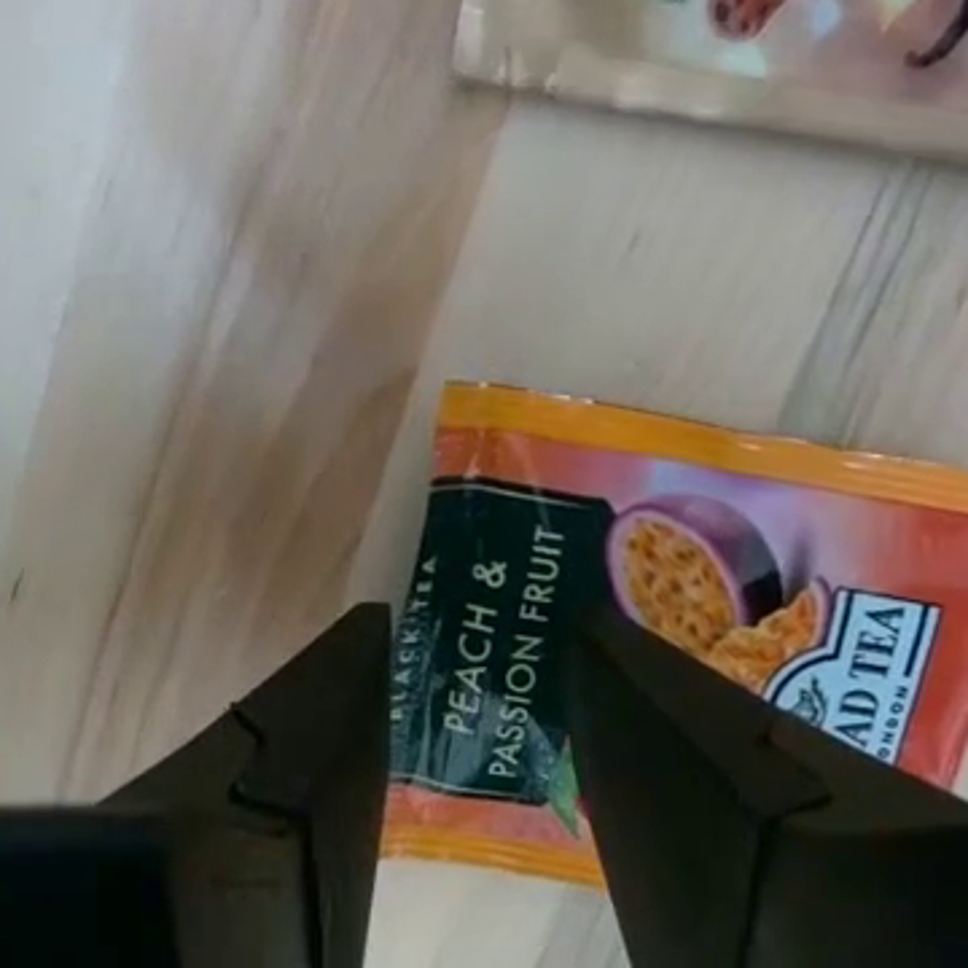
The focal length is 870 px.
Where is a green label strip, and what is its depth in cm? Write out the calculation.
Location: (485, 660)
Endpoints: (462, 794), (519, 485)
Size in the image = √((519 - 462)² + (794 - 485)²) = 314 px
True size ≈ 3.9 cm
Distance = focal length · true size / size in the image = 870 · 3.9 / 314 = 10.8 cm
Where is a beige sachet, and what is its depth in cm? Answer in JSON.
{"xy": [802, 55], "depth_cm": 9.1}
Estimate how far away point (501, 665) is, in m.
0.104
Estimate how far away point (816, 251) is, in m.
0.099
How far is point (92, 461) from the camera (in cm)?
10.7
